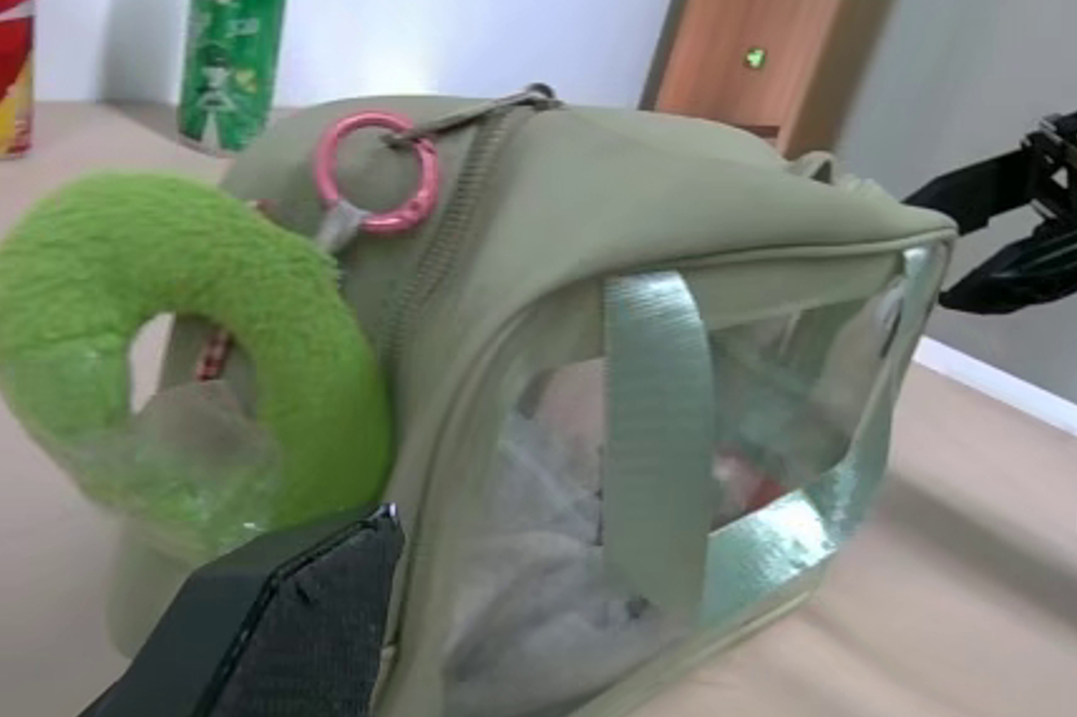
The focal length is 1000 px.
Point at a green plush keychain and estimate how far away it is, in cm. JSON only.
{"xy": [119, 252], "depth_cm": 15.9}
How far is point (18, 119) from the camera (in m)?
0.526
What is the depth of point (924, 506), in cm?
50.8
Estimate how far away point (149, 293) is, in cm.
16.3
